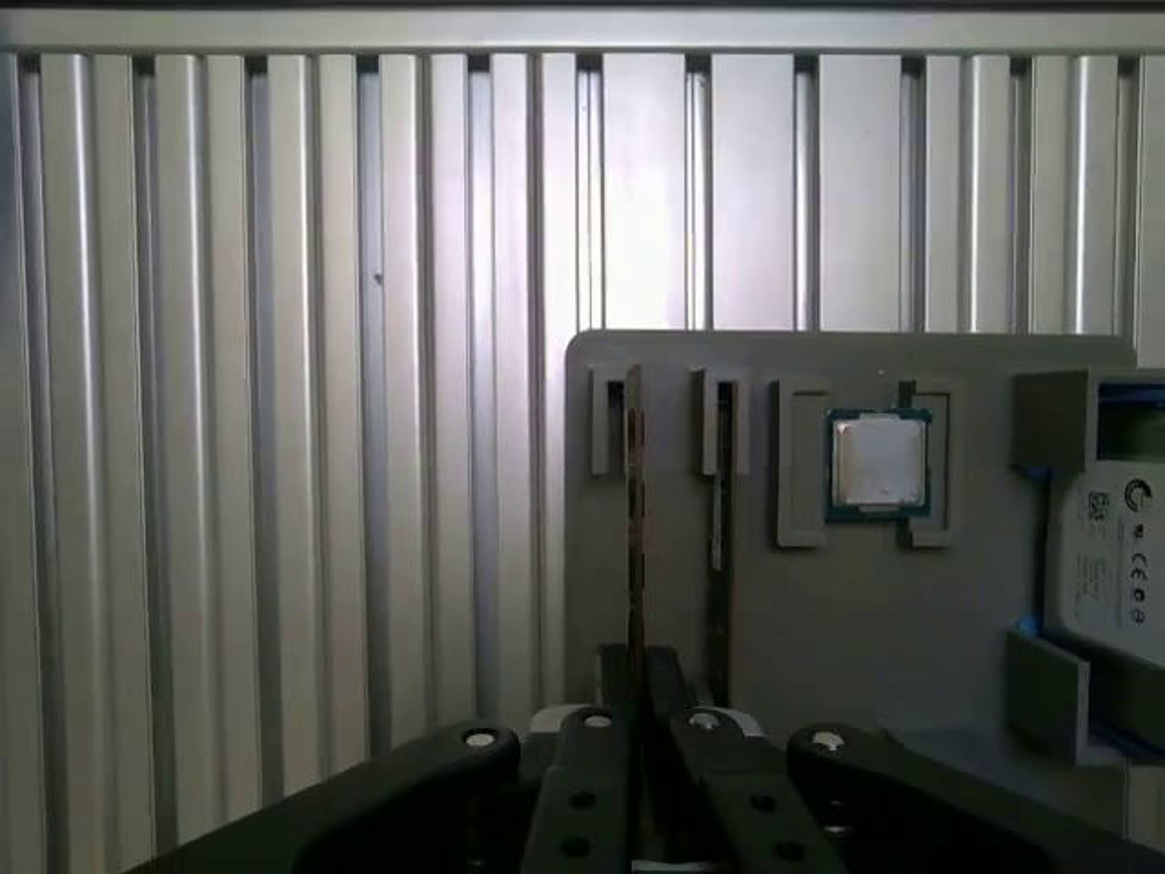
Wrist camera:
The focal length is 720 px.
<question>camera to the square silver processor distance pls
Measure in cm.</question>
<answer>24.0</answer>
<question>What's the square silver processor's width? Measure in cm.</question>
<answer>3.2</answer>
